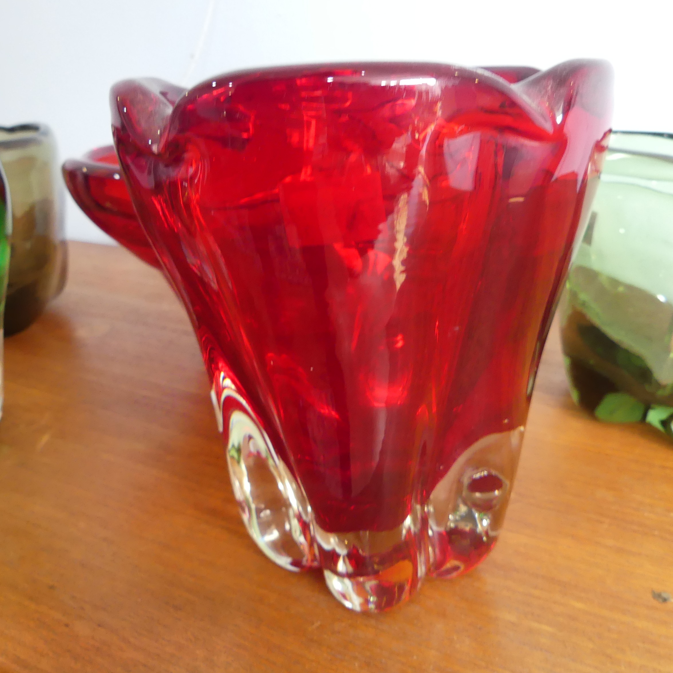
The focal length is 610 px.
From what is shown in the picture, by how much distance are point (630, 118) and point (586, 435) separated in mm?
187

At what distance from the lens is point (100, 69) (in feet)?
1.49

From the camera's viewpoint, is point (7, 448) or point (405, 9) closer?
point (7, 448)

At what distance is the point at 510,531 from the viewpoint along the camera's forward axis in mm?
203

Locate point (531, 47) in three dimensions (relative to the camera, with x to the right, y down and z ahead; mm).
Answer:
(104, -154, 328)

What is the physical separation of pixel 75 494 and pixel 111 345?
123 millimetres

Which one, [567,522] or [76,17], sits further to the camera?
[76,17]

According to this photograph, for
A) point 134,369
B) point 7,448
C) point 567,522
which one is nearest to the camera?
point 567,522

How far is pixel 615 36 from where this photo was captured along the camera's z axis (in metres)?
0.31

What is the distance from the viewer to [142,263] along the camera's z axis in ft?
1.44

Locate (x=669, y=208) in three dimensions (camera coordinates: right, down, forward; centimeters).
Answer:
(12, -5, 22)

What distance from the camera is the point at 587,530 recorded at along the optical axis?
0.20m

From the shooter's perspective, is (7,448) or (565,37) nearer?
(7,448)

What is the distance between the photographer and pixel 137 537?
205 millimetres

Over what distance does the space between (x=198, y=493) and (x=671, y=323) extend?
0.19 meters

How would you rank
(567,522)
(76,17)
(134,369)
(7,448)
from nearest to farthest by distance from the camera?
(567,522), (7,448), (134,369), (76,17)

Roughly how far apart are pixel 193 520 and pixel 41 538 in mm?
51

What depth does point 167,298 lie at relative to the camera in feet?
1.27

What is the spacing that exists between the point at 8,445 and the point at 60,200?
159mm

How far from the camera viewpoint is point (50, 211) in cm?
34

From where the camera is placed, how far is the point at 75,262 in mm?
450

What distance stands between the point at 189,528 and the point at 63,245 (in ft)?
0.75

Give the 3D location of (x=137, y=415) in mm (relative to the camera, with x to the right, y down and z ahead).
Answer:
(-89, 35, 274)
